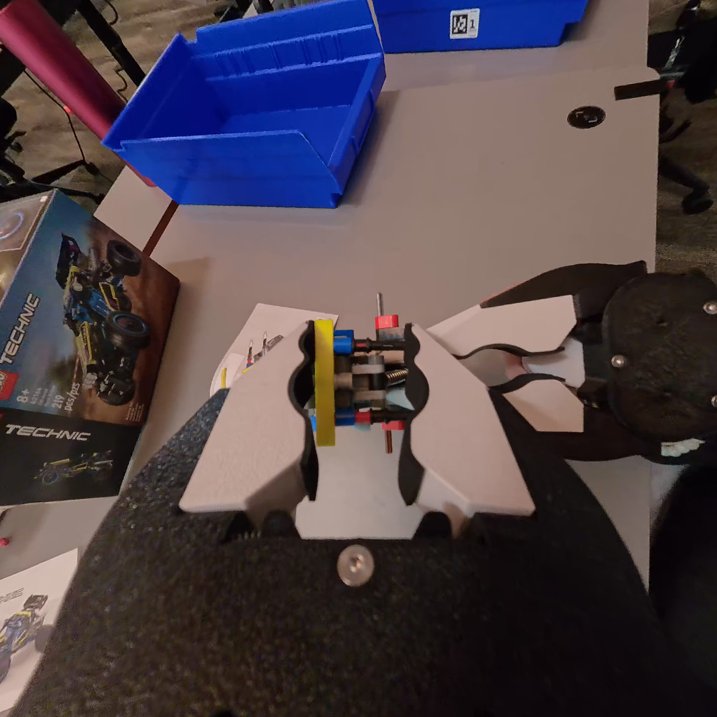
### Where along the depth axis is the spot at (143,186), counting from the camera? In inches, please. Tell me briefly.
Close to 19.6 inches.

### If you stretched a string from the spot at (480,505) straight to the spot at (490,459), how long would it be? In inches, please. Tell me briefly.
Around 0.5 inches.

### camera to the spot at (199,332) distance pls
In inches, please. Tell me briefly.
Approximately 14.1 inches.

